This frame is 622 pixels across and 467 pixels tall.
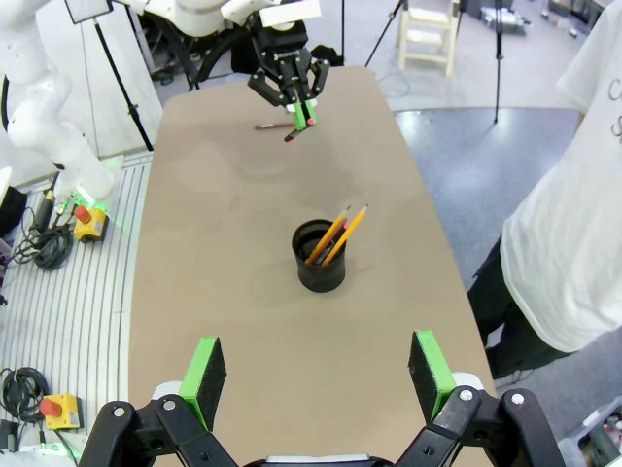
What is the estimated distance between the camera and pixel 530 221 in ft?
1.960

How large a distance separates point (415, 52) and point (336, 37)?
2.548 feet

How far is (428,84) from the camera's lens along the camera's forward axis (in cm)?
242.9

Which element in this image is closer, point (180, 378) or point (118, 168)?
point (180, 378)

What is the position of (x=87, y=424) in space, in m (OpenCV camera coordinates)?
(-0.496, 0.407, 0.595)

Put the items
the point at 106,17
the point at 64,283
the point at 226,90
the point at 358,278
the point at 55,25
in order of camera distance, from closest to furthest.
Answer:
the point at 358,278 → the point at 64,283 → the point at 226,90 → the point at 55,25 → the point at 106,17

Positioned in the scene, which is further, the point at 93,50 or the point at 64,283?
the point at 93,50

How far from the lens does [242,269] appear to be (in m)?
0.623

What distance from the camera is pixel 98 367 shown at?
66.9cm

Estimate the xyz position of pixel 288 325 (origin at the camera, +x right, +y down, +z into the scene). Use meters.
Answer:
(-0.037, 0.137, 0.565)

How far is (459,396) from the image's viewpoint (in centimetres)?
9.2

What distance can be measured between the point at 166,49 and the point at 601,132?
3676mm

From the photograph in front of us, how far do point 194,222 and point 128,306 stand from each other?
27.8 centimetres

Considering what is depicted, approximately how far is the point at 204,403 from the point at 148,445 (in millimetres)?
25

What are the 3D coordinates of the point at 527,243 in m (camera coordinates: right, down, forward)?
(0.430, 0.004, 0.609)

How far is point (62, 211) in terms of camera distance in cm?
82.9

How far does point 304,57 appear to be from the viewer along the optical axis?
487 millimetres

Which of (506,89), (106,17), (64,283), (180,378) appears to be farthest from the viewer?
(506,89)

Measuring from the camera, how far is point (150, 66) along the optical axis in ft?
9.075

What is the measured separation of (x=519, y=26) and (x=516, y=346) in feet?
12.744

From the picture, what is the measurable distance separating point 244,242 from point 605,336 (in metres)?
1.843

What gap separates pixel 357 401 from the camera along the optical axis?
49.3 cm

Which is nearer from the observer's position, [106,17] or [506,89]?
[106,17]
